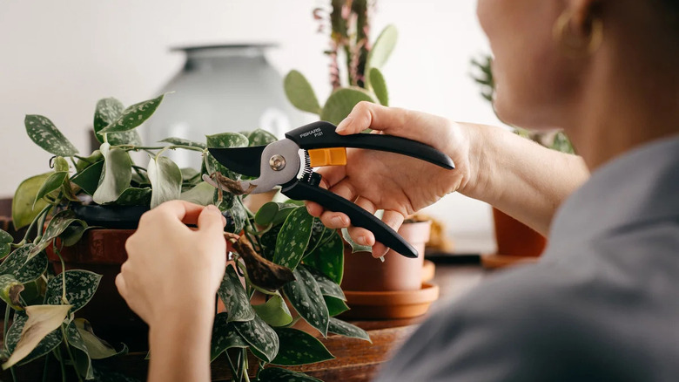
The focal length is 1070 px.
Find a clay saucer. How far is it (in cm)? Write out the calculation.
Location: (390, 303)
Edge pixels: (342, 313), (438, 296)
Size in pixels = √((438 - 342)² + (313 - 296)²) = 97 px
Physical size ≈ 9.6 cm
Distance = focal length · physical size / size in pixels = 1070 · 9.6 / 97 = 105.9 cm
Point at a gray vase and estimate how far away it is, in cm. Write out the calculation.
Location: (222, 98)
Edge pixels: (145, 126), (281, 78)
Size in pixels = √((281 - 145)² + (126 - 78)²) = 144 px
Physical size ≈ 19.4 cm
Distance = focal length · physical size / size in pixels = 1070 · 19.4 / 144 = 144.2 cm
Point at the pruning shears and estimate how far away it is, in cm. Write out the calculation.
Location: (313, 154)
Edge pixels: (211, 153), (453, 168)
Size in pixels = √((453 - 211)² + (168 - 153)²) = 242 px
Physical size ≈ 20.1 cm
Distance = focal length · physical size / size in pixels = 1070 · 20.1 / 242 = 88.9 cm
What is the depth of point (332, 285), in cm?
92.8
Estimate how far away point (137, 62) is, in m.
1.62
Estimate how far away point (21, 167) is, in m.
1.58
